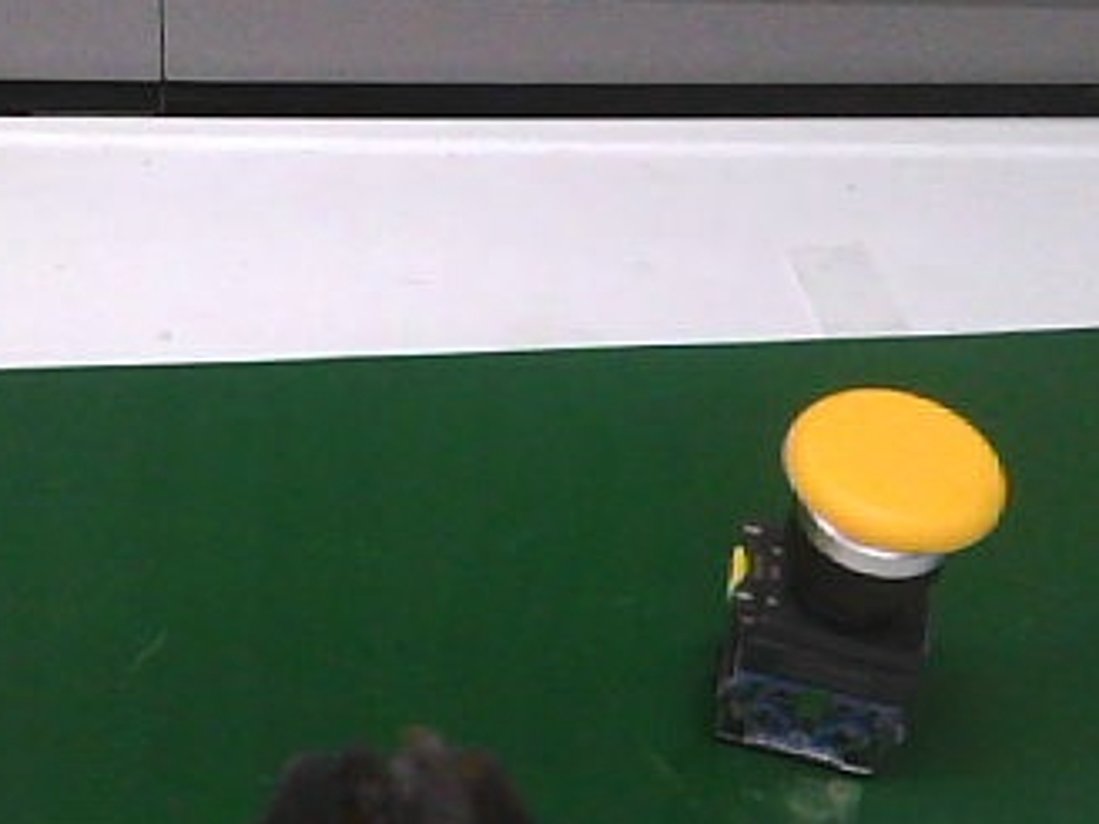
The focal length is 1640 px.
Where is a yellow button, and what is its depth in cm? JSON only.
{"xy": [892, 467], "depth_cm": 30.6}
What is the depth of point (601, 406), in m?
0.402
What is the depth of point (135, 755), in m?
0.325
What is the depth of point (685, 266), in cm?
55.1
